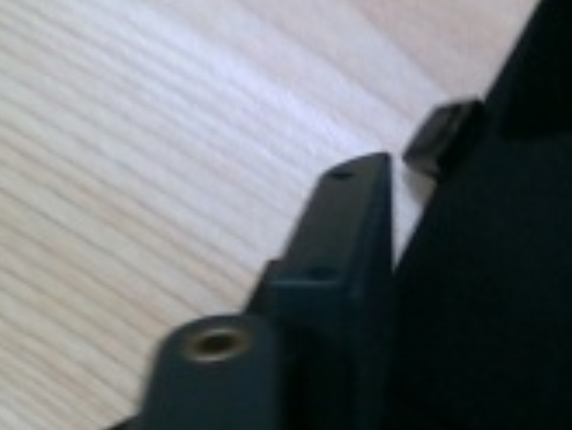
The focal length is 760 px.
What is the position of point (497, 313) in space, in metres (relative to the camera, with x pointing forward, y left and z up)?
(0.099, -0.028, -0.013)

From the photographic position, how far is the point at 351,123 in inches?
5.43

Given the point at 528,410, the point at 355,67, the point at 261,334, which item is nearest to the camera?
the point at 261,334

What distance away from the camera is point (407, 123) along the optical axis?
0.447 feet

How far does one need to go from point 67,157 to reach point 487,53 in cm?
7.8

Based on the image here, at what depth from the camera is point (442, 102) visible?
13.7 centimetres

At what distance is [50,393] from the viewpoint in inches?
5.05

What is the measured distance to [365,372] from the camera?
74mm

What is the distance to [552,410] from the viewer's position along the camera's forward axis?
0.305 ft

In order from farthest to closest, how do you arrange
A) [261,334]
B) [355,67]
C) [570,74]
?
[355,67]
[570,74]
[261,334]

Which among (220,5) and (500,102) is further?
(220,5)

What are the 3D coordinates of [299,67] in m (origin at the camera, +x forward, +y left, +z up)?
(0.144, -0.003, 0.028)

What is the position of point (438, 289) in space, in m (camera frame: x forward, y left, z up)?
(0.103, -0.021, -0.010)

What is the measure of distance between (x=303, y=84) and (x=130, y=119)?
0.031 metres

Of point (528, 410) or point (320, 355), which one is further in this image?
point (528, 410)

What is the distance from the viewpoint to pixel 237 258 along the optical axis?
0.432 ft

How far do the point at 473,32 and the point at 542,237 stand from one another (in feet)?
0.179

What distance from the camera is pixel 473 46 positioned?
14.0 centimetres

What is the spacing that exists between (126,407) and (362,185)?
5.9 centimetres

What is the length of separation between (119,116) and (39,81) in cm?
1.7

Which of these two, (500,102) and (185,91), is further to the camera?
(185,91)

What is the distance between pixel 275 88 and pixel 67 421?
6.4 cm

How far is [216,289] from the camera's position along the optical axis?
13.0 centimetres
